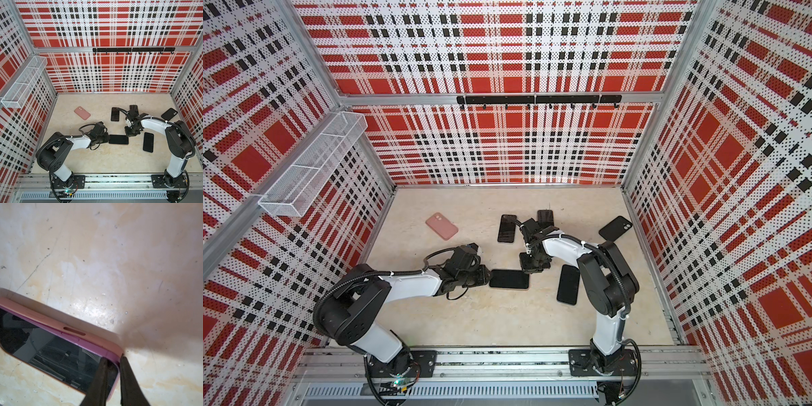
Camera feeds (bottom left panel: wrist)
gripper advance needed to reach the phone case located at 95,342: 1.5 cm
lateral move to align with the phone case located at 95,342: Left 1.5 cm
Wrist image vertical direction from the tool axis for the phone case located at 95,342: Up
